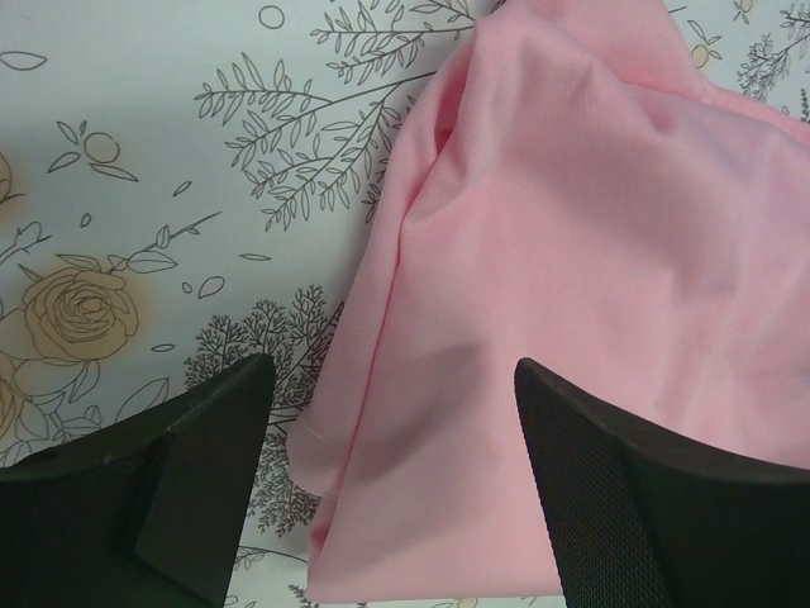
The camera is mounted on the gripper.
Tell me if the tool tip is pointed at the pink fabric at pixel column 595, row 212 with no more than 0.04m of miss. Write 1 for yes and 0 for no.
Answer:
0
Does the TCP fall short of the pink fabric at pixel column 595, row 212 after 0.021m along its heading? Write 1 for yes and 0 for no.
Answer:
1
